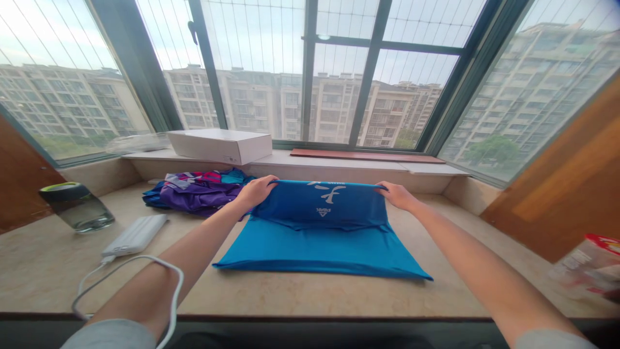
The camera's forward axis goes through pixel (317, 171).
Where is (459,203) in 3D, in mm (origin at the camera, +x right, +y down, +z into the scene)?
(679, 203, 735)

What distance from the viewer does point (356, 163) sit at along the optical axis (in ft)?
2.396

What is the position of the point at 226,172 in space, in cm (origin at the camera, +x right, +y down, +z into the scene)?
(-38.8, 0.2, 65.1)

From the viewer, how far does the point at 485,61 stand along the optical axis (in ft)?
2.227

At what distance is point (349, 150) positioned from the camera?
3.014 feet

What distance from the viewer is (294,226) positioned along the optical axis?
1.612 ft

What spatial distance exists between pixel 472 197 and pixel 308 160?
0.759 m

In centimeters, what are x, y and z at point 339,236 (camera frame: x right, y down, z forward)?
(6.7, 26.2, 46.5)

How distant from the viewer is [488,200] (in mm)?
609

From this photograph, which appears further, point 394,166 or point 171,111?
point 171,111

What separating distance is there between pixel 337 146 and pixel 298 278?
0.792 metres

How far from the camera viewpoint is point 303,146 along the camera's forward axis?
2.986 feet

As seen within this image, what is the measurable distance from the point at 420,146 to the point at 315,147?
0.672 m

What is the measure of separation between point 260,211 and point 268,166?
0.271m

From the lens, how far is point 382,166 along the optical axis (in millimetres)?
703

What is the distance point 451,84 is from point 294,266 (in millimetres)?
1222

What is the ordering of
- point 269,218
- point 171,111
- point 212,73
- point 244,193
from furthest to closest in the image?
point 171,111 > point 212,73 > point 269,218 > point 244,193

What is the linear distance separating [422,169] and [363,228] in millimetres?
471

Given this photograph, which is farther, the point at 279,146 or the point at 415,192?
the point at 279,146

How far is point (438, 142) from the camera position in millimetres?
903

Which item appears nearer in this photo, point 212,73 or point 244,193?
point 244,193

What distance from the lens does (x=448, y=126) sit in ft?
2.788

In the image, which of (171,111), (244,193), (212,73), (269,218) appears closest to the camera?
(244,193)
